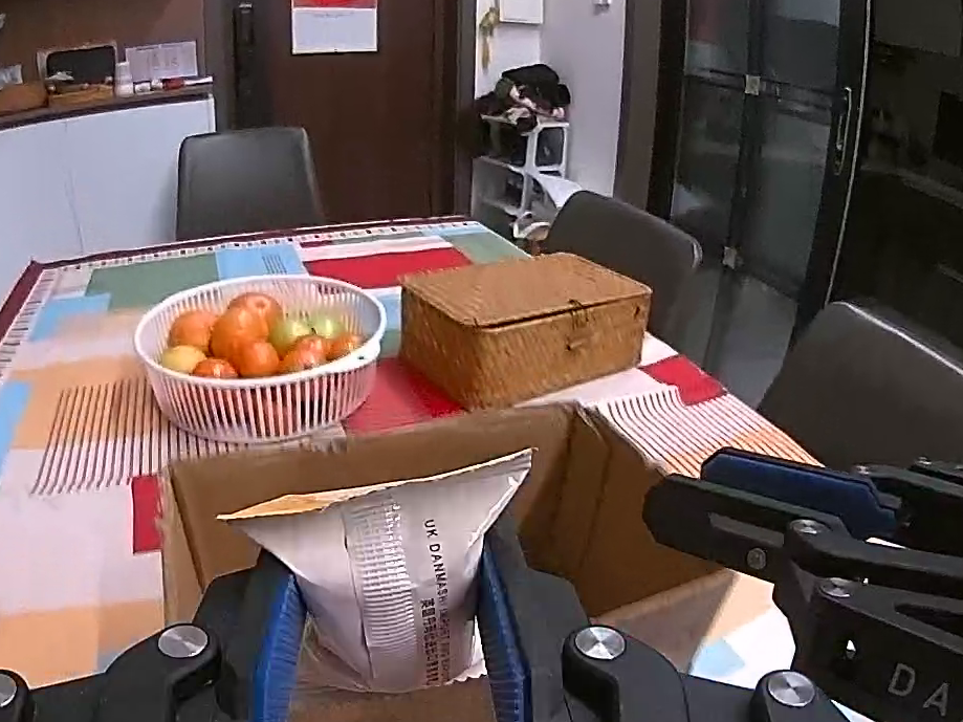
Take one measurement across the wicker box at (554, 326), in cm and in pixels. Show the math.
Physical size: about 29.0 cm
Endpoints: (400, 346), (648, 314)
Size in the image = sqrt((648 - 400)^2 + (346 - 314)^2) = 250 px
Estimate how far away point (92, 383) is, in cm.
69.2
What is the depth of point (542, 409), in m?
0.36
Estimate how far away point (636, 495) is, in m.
0.32
